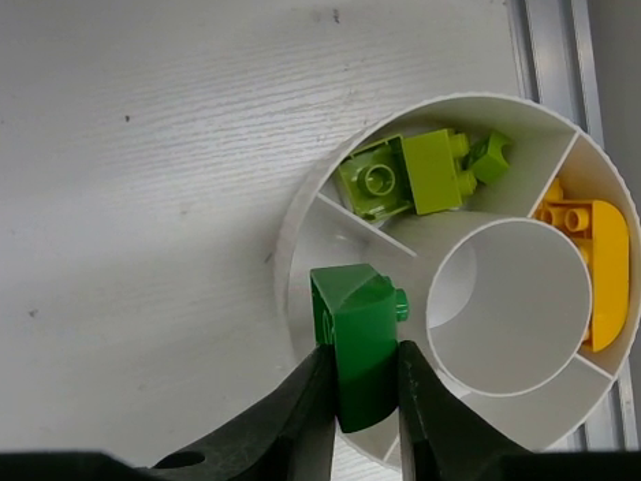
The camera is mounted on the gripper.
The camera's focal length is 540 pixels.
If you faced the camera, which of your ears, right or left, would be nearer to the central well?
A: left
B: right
A
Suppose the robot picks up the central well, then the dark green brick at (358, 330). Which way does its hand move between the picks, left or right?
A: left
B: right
A
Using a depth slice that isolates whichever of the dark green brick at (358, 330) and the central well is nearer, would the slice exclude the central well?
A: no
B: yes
B
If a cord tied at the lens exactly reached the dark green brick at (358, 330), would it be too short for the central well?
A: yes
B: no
A
